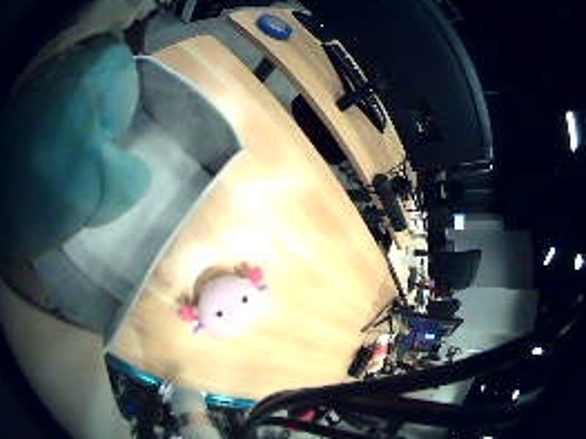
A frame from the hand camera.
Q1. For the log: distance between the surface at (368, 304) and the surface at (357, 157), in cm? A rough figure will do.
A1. 65 cm.

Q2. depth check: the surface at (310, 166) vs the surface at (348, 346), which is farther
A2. The surface at (348, 346).

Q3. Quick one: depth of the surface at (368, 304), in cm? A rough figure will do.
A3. 70 cm.

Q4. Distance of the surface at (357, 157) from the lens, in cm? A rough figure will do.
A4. 53 cm.

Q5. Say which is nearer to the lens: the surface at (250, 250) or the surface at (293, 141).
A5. The surface at (250, 250).

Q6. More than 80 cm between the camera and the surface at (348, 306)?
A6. No.

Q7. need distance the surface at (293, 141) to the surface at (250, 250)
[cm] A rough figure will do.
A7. 32 cm.

